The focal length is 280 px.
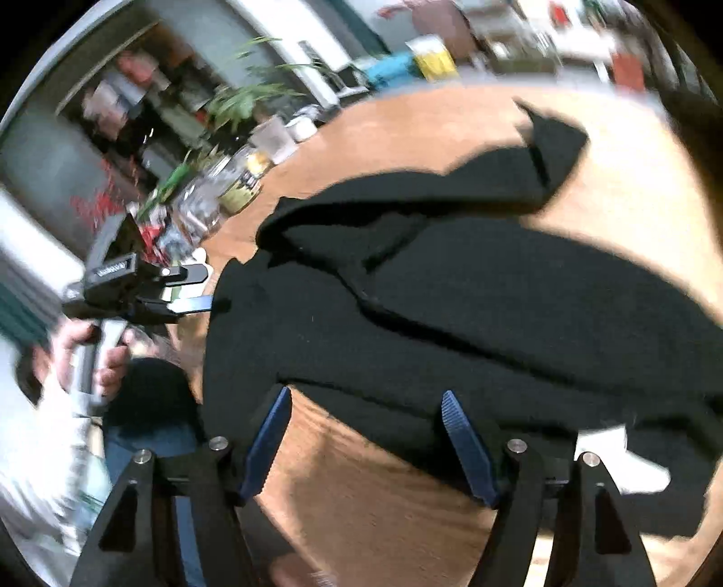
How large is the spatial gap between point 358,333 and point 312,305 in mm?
60

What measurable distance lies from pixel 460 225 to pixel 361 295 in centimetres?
10.5

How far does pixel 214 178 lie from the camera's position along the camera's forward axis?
507 millimetres

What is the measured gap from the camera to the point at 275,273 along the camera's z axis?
0.988 ft

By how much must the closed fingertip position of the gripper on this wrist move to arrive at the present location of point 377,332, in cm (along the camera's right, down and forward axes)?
(1.2, -2.0, 8.4)

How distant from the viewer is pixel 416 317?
0.633 feet

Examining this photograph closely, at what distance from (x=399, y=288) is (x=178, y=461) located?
0.184m

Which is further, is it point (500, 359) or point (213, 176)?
point (213, 176)

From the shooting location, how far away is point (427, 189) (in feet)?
0.779

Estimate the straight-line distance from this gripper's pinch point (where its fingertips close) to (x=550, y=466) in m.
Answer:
0.090

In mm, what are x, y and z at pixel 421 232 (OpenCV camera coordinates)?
(54, -69, 237)

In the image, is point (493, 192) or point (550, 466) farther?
point (493, 192)

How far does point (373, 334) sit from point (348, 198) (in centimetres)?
13.3

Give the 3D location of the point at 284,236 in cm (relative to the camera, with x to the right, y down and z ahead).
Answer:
(-8.4, -8.1, 29.1)

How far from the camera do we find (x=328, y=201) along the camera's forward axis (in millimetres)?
257

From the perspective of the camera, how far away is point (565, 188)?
0.212m

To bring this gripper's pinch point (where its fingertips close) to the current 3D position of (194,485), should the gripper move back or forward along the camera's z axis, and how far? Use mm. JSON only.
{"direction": "back", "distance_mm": 75}

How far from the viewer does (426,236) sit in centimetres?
23.2

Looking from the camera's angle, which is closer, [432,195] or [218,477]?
[218,477]

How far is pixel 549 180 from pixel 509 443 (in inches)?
9.70

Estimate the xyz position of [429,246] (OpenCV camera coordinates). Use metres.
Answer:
(0.057, -0.053, 0.224)

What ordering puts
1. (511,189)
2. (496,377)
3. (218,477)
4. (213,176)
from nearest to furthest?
(218,477), (496,377), (511,189), (213,176)

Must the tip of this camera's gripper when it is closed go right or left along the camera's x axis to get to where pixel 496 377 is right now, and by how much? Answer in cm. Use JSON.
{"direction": "right", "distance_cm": 8.3}

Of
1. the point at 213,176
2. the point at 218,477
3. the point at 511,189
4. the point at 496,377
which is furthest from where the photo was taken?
the point at 213,176

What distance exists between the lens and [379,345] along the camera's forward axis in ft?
0.679

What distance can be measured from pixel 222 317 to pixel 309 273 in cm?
11.9

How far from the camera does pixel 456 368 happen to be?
0.172 meters
